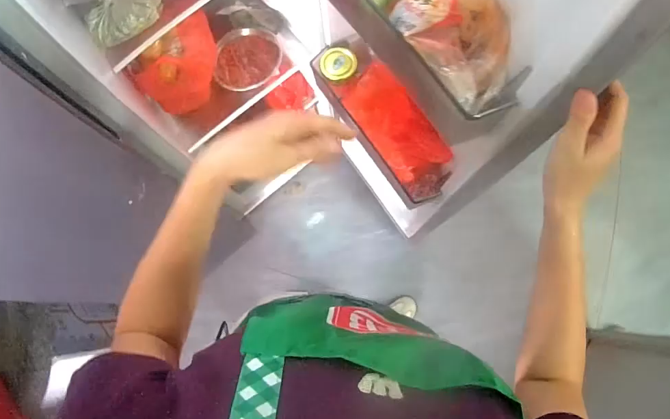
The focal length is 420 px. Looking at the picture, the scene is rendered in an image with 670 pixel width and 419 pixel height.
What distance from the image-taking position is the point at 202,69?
805 millimetres

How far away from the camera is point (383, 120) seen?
719mm

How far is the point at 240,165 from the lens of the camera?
36.8cm

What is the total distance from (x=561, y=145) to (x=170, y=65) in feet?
2.394

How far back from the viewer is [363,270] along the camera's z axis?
4.628ft

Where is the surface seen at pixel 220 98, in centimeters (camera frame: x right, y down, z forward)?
(-26.2, -24.8, 91.1)

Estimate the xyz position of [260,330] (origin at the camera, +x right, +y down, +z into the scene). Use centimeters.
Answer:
(-5.4, 8.9, 29.5)

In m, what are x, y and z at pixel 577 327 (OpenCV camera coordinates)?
(0.244, 0.126, 0.365)

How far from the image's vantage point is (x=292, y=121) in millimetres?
384

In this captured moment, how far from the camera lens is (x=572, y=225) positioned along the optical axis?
338mm

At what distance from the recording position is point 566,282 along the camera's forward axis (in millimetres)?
352

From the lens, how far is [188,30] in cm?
79.3

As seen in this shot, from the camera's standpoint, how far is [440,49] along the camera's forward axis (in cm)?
33.0
